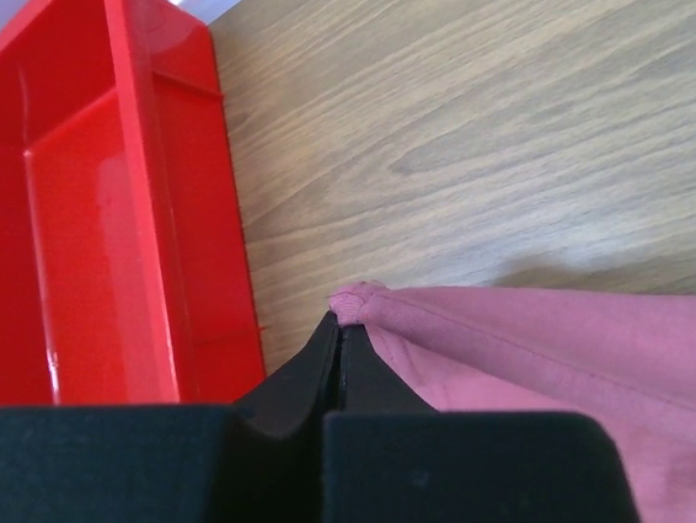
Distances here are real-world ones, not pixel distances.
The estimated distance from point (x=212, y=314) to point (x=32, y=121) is 0.278 m.
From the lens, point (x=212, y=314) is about 0.261 m away.
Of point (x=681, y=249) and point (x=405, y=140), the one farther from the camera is point (x=405, y=140).
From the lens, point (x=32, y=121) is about 0.404 m away.
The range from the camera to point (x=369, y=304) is 0.161 m.
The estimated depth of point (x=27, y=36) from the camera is 0.304 m.
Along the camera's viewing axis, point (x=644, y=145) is 0.184 m out.
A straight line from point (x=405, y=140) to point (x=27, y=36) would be 0.250 m long.
